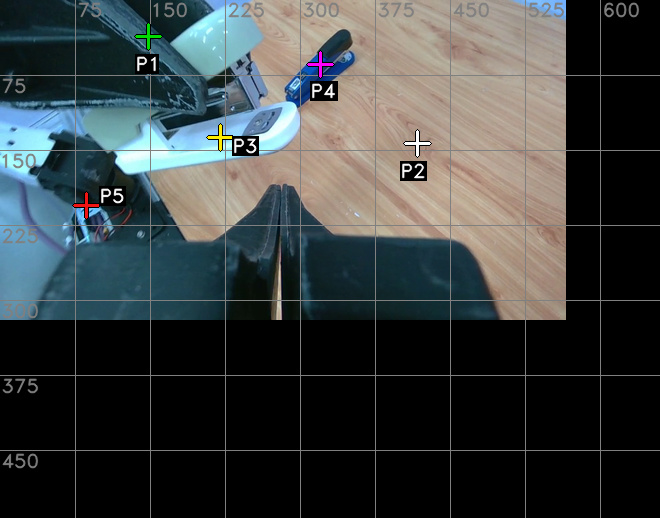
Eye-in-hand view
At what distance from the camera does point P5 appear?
Point P5 sits about 15.0 in away.
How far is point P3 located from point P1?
They're about 1.8 in apart.
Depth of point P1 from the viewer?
The depth is 3.5 in.
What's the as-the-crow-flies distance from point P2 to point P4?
They're about 7.8 in apart.
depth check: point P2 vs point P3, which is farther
Point P2, it's more distant.
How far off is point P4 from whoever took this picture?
I'd estimate 18.6 in.
